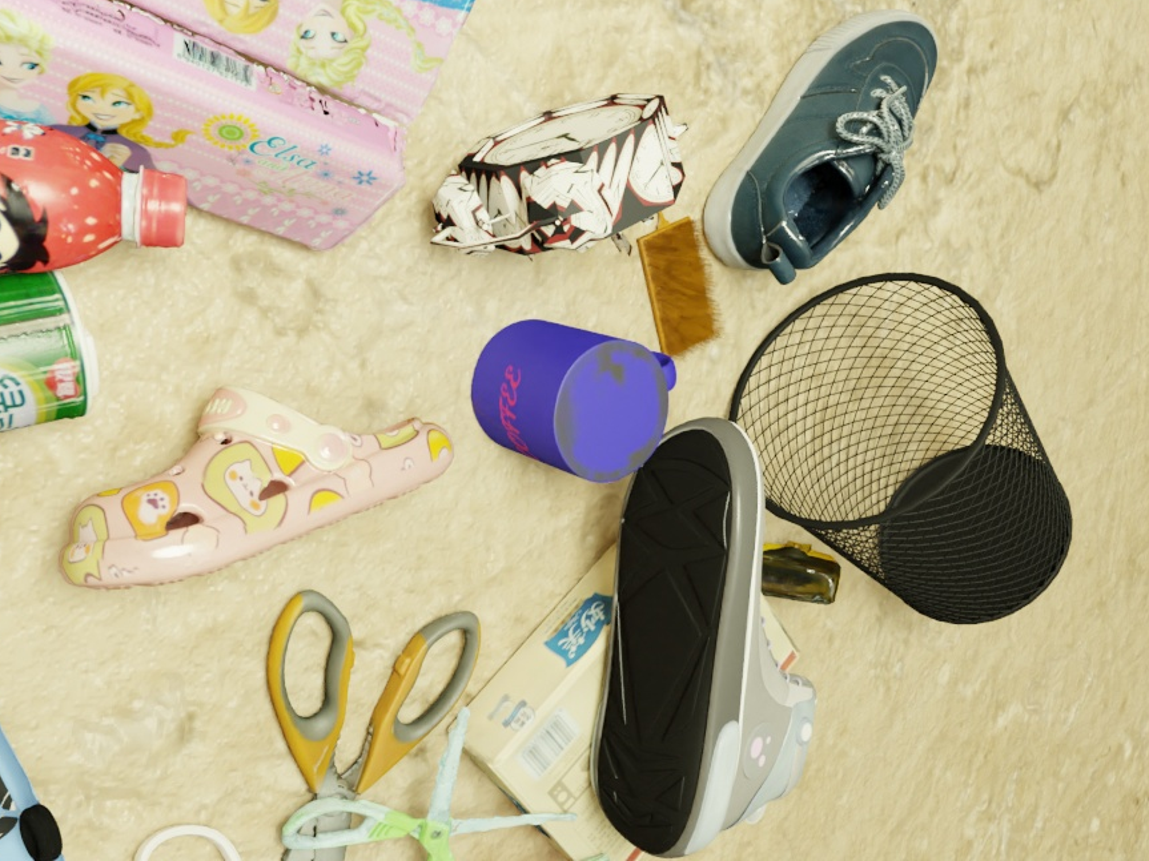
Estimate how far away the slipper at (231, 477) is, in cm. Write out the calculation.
Edge pixels: (64, 576), (438, 427)
Actual span parallel to the image plane ≈ 19.6 cm
Span in pixels = √((438 − 64)² + (576 − 427)²) = 403 px
Focal length ≈ 1220 px
Distance = focal length × actual span ÷ span in pixels = 1220 × 19.6 ÷ 403 = 59.3 cm
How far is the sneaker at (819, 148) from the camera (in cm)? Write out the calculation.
Edge pixels: (918, 16), (749, 268)
Actual span parallel to the image plane ≈ 19.6 cm
Span in pixels = √((918 − 749)² + (268 − 16)²) = 303 px
Distance = focal length × actual span ÷ span in pixels = 1220 × 19.6 ÷ 303 = 78.9 cm
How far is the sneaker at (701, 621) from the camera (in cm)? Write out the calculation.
Edge pixels: (731, 421), (676, 857)
Actual span parallel to the image plane ≈ 26.6 cm
Span in pixels = √((731 − 676)² + (857 − 421)²) = 439 px
Distance = focal length × actual span ÷ span in pixels = 1220 × 26.6 ÷ 439 = 73.9 cm
